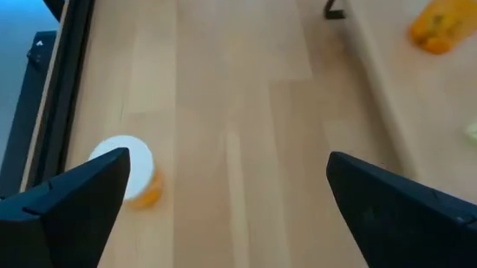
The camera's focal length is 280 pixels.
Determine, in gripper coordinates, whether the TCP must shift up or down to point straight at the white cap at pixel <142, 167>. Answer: Down
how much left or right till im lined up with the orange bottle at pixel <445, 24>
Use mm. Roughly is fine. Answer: Right by 180 millimeters
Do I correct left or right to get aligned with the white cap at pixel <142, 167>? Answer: Left
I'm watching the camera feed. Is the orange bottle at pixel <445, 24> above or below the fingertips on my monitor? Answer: Above
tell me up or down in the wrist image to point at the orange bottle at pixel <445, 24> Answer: Up
